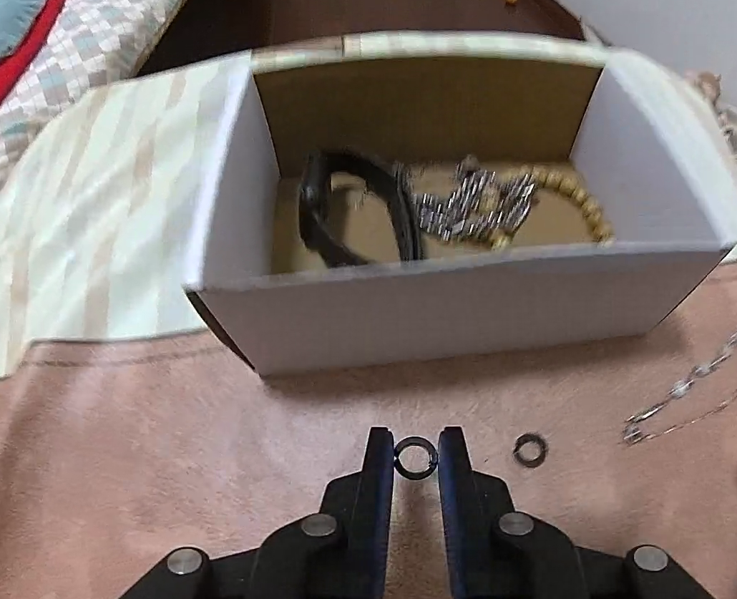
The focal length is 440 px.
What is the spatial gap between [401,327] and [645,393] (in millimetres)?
115

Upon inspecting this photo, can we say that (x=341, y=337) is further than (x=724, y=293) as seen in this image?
No

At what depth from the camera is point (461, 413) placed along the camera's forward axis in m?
0.164

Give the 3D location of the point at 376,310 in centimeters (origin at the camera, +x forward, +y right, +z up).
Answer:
(13.4, 0.3, -0.3)

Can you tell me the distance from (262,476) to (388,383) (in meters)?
0.062

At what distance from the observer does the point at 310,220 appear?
188 mm

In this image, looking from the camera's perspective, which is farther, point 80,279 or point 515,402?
point 80,279

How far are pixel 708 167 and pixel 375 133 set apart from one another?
0.235m

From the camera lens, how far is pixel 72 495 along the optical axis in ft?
0.493

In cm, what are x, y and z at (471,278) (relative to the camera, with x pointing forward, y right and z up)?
(12.1, 2.9, 0.6)

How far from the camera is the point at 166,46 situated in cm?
128.9

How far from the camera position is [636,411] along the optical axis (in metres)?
0.158

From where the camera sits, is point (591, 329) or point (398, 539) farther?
point (591, 329)

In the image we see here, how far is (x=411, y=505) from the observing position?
0.485 ft

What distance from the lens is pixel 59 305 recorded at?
0.197m

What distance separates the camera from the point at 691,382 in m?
0.160

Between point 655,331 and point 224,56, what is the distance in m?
1.418

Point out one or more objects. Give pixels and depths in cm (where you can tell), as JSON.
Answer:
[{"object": "pink cloth", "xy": [122, 483], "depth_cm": 15.5}, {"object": "chunky silver chain", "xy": [467, 204]}, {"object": "small dark ring", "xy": [415, 454]}, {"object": "wooden bead bracelet", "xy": [589, 212]}, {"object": "black band", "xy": [331, 212]}, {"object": "open white cardboard box", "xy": [451, 310], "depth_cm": 13.8}]
